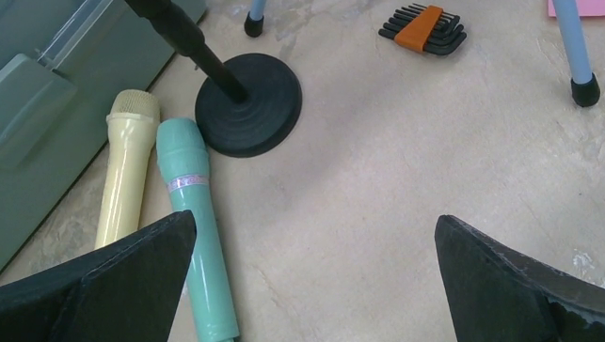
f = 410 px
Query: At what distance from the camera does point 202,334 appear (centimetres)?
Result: About 32.7 centimetres.
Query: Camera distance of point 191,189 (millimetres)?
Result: About 364 millimetres.
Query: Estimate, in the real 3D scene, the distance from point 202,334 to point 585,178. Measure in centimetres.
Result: About 32.4 centimetres.
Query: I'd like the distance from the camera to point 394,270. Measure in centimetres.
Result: About 32.6 centimetres.
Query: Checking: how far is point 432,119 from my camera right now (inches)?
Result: About 13.9 inches.
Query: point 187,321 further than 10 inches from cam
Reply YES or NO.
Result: YES.
